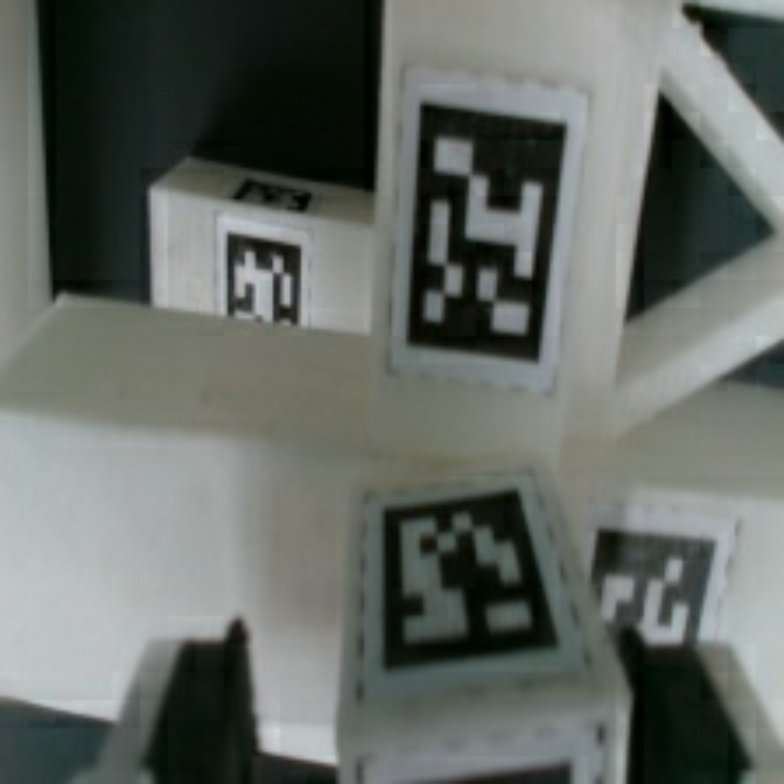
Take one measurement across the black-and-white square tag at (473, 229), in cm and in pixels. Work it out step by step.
True size: about 2.4 cm
Edges: (400, 221), (567, 240)
Size in pixels = sqrt((567 - 400)^2 + (240 - 221)^2) = 168 px
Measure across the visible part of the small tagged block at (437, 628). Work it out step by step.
True size: about 3.0 cm
Edges: (344, 628), (600, 628)
Size in pixels = 600 - 344 = 256 px
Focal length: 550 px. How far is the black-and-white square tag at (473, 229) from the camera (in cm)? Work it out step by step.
Depth = focal length * true size / size in pixels = 550 * 2.4 / 168 = 7.9 cm
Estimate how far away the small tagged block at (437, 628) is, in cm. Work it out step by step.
Depth = focal length * true size / size in pixels = 550 * 3.0 / 256 = 6.4 cm
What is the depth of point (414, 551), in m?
0.08
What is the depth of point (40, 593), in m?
0.09
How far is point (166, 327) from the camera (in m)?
0.11
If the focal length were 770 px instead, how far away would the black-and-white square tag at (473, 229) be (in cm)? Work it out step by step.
Depth = focal length * true size / size in pixels = 770 * 2.4 / 168 = 11.0 cm
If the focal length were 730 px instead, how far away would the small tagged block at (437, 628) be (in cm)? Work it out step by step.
Depth = focal length * true size / size in pixels = 730 * 3.0 / 256 = 8.6 cm
